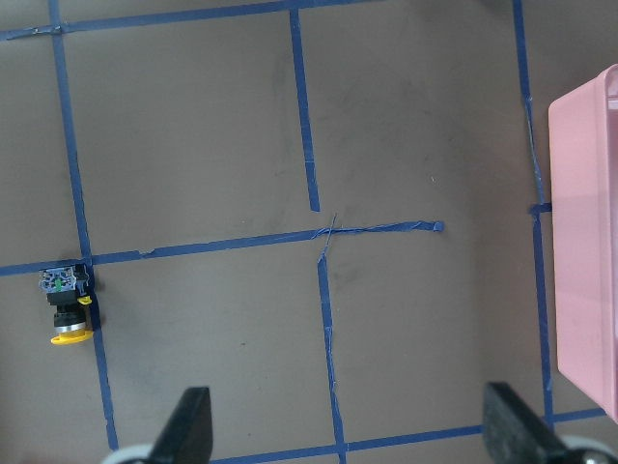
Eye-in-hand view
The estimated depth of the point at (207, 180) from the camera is 466 millimeters.
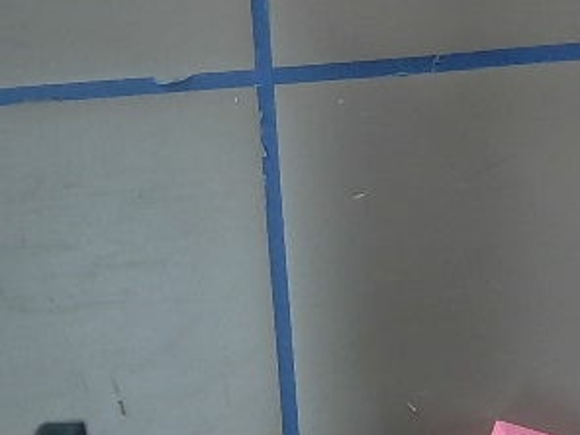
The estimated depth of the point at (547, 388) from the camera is 555 millimeters.
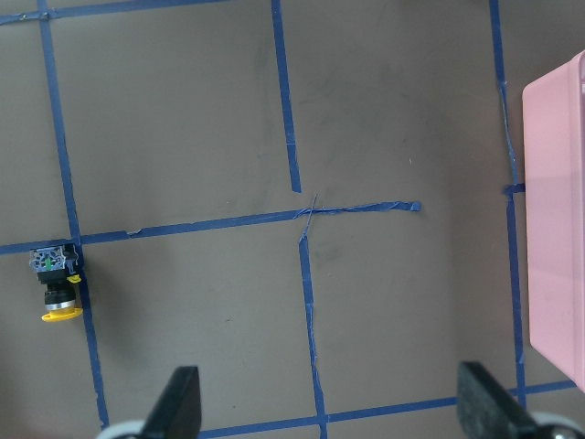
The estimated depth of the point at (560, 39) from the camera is 460 millimeters.
